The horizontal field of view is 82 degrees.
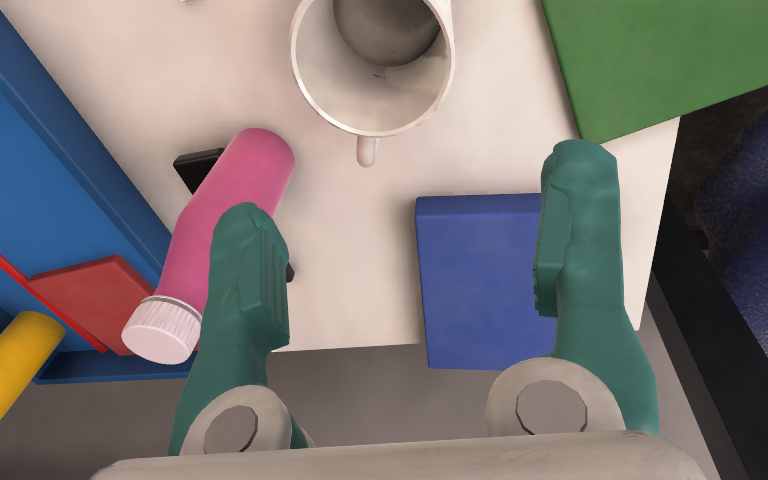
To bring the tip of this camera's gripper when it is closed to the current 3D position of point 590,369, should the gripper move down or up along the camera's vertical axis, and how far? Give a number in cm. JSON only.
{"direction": "down", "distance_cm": 2.9}

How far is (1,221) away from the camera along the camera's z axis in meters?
0.428

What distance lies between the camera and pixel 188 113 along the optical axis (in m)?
0.334

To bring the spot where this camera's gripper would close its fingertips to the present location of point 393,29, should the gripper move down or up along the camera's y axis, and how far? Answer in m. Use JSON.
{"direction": "up", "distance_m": 0.120}

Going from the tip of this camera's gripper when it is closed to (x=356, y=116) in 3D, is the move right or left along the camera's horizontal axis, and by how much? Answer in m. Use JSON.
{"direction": "left", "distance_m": 0.020}

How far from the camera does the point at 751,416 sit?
1.857 feet

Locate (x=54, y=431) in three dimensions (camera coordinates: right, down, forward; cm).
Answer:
(-104.9, 61.0, 140.1)

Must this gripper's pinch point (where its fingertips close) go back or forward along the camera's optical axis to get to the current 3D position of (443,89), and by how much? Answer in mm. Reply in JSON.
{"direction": "forward", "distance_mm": 87}

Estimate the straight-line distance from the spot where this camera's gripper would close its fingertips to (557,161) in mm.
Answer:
42

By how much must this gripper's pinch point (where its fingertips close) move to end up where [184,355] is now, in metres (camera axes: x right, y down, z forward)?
(-0.107, 0.069, 0.101)

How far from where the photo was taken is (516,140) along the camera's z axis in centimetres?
32.0

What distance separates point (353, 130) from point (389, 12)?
0.295 ft

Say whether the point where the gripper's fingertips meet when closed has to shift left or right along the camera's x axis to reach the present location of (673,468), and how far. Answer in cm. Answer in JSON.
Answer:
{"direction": "right", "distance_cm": 2.1}

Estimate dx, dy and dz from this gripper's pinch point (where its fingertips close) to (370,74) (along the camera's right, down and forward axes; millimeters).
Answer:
(-14, -94, 154)

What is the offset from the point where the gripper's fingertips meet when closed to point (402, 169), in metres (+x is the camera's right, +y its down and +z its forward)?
(0.009, -0.046, 0.225)

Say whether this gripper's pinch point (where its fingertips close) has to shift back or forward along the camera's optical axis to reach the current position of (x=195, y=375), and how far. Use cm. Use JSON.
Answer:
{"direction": "back", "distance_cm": 3.7}

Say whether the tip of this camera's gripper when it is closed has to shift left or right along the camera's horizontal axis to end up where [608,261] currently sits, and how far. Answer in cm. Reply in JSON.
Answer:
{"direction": "right", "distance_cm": 3.6}

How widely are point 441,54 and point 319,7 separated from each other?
0.069m

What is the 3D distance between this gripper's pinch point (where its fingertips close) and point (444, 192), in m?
0.242
